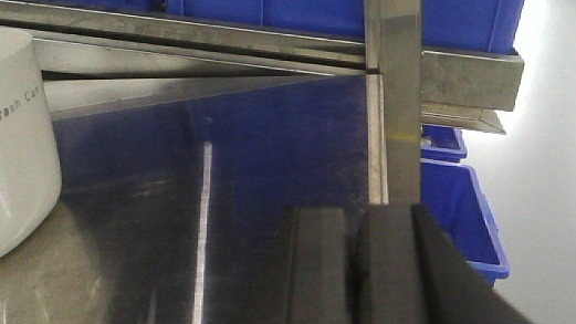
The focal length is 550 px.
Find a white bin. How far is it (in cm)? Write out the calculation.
Pixel: (23, 140)
Edges: (30, 34), (30, 233)
Apparent size = 233 − 34 = 199 px
True size ≈ 12.8 cm
Depth = focal length × true size / apparent size = 550 × 12.8 / 199 = 35.4 cm
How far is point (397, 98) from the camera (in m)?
0.63
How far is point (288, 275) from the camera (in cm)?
9.2
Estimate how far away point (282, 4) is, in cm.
67.4
